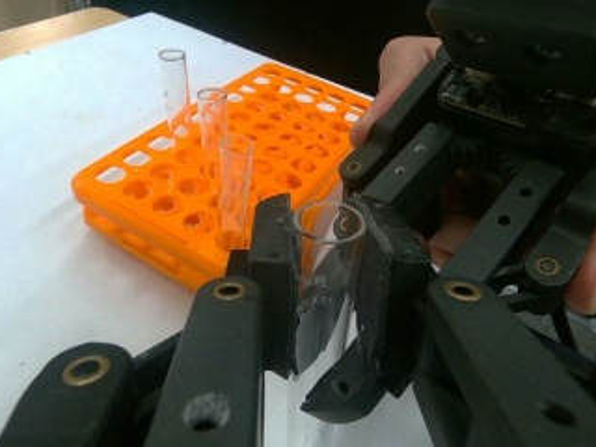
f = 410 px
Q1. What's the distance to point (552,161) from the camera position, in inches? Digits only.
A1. 4.6

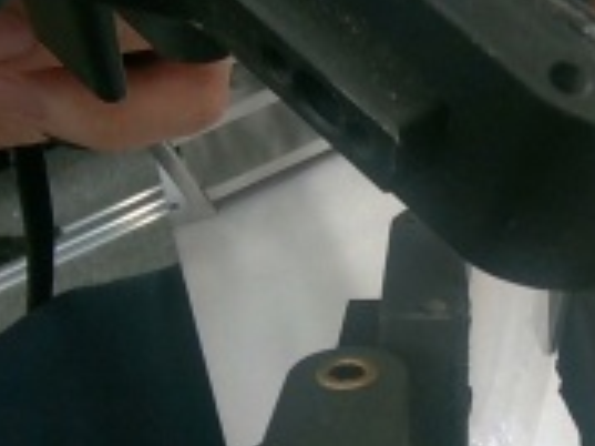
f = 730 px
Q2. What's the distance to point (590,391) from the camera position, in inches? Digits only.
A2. 3.2

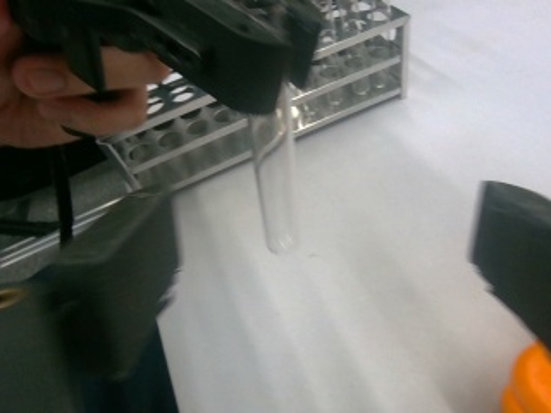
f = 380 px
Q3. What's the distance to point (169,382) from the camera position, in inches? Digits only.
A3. 8.3

